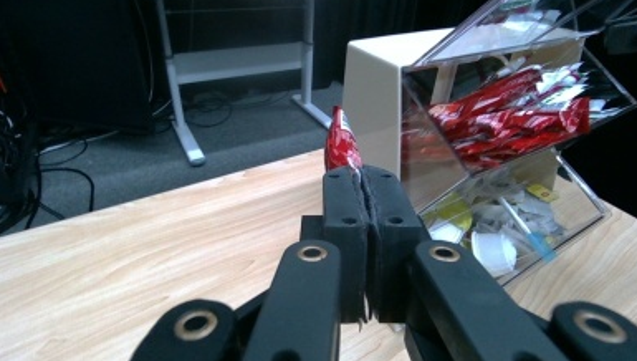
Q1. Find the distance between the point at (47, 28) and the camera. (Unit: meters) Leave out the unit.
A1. 1.42

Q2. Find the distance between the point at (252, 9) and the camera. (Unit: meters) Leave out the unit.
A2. 1.97

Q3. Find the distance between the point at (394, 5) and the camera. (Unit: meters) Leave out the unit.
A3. 2.33

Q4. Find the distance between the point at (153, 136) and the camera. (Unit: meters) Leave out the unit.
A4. 1.85

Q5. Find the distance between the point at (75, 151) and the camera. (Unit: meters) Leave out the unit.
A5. 1.70

